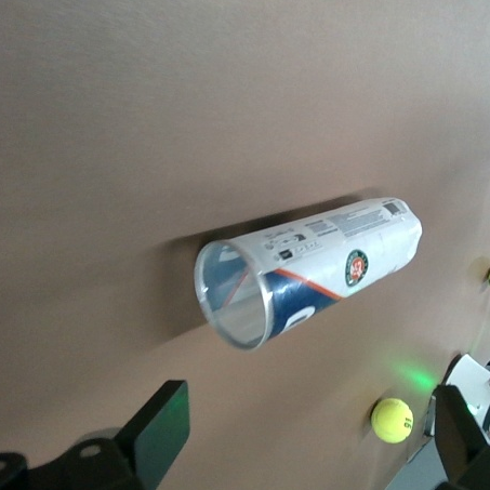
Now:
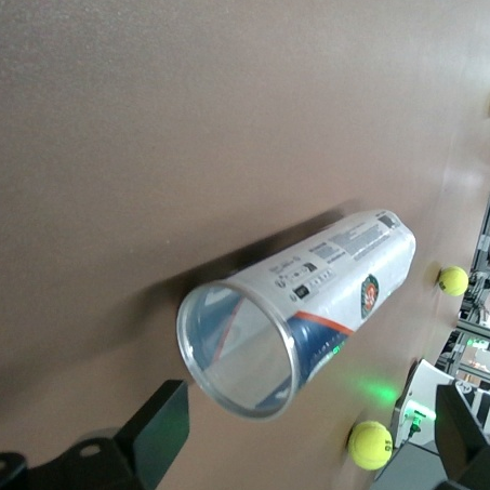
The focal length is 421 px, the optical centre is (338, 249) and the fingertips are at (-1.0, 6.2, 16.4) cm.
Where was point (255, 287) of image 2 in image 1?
[248, 246]
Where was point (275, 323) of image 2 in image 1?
[255, 275]
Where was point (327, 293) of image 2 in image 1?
[310, 259]
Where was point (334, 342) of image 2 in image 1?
[315, 300]
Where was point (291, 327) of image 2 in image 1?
[269, 279]
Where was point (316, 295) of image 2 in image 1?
[298, 259]
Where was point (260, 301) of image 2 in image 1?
[247, 257]
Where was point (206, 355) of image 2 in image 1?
[217, 299]
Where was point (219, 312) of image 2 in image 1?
[232, 268]
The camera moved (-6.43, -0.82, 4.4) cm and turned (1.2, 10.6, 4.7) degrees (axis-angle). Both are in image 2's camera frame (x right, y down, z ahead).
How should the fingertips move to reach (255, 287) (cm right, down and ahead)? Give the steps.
Same point in image 1: (248, 246)
Lens distortion: small
With the camera's turn undone = (248, 246) rotated by (-1.2, -10.6, -4.7) degrees = (163, 266)
Shift in x = 163 − 255 = -92 px
Pixels from centre = 163 − 338 = -175 px
Depth = (focal length × move right − pixels from centre × move ahead) / shift = (421 × (-6.43) − (-175) × 4.4) / (-92) = (-2707.03 − (-770)) / (-92) = -1937.03 / (-92) = 21.1 cm
Right of the camera = (x − centre x) × depth / focal length = (255 − 338) × 21.1 / 421 = -4.2 cm
Down from the camera = (y − centre y) × depth / focal length = (287 − 249) × 21.1 / 421 = 1.9 cm
From the fingertips = (right, down, depth) − fingertips = (-4.2, 1.9, 21.1) − (-1.0, 6.2, 16.4) = (-3.2, -4.3, 4.7) cm
Between the fingers? no
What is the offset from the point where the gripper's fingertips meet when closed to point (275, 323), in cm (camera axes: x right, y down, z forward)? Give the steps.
Same point in image 1: (255, 275)
Lens distortion: small
With the camera's turn undone = (255, 275) rotated by (-1.2, -10.6, -4.7) degrees = (173, 296)
Shift in x = 173 − 275 = -102 px
Pixels from centre = 173 − 338 = -165 px
Depth = (focal length × move right − pixels from centre × move ahead) / shift = (421 × (-6.43) − (-165) × 4.4) / (-102) = (-2707.03 − (-726)) / (-102) = -1981.03 / (-102) = 19.4 cm
Right of the camera = (x − centre x) × depth / focal length = (275 − 338) × 19.4 / 421 = -2.9 cm
Down from the camera = (y − centre y) × depth / focal length = (323 − 249) × 19.4 / 421 = 3.4 cm
From the fingertips = (right, down, depth) − fingertips = (-2.9, 3.4, 19.4) − (-1.0, 6.2, 16.4) = (-1.9, -2.8, 3.0) cm
Between the fingers? no
